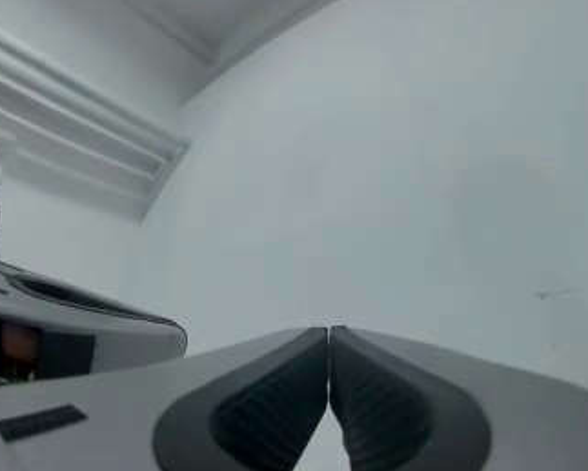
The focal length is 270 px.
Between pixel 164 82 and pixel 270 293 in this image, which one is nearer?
pixel 270 293

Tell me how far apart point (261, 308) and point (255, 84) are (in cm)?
101.5

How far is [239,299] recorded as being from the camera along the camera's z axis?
3.076 feet

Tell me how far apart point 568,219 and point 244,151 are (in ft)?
3.585

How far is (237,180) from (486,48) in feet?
3.229

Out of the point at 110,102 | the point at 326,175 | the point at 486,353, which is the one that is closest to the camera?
the point at 486,353

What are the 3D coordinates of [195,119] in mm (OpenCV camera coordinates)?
(-614, -693, 1551)

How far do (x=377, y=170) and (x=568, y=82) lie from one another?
53.6cm

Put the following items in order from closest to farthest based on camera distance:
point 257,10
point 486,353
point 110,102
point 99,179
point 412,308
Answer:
point 486,353 < point 412,308 < point 110,102 < point 99,179 < point 257,10

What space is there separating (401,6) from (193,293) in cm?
137.9

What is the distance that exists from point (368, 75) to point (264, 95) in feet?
1.746

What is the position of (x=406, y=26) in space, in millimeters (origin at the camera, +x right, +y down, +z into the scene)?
(366, -694, 705)

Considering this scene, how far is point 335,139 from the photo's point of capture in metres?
0.812

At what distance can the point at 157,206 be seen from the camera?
1.578m

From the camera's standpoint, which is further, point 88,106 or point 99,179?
point 99,179

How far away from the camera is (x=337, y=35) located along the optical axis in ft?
3.000

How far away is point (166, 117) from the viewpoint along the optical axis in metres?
1.738

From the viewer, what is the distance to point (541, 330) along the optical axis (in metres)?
0.394

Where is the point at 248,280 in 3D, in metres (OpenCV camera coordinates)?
(-0.152, 0.153, 0.927)

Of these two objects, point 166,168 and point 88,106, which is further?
point 166,168

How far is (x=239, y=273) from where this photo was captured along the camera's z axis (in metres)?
0.962

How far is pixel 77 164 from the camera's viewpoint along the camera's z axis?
138.4 centimetres

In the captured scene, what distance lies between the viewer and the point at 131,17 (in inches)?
58.69
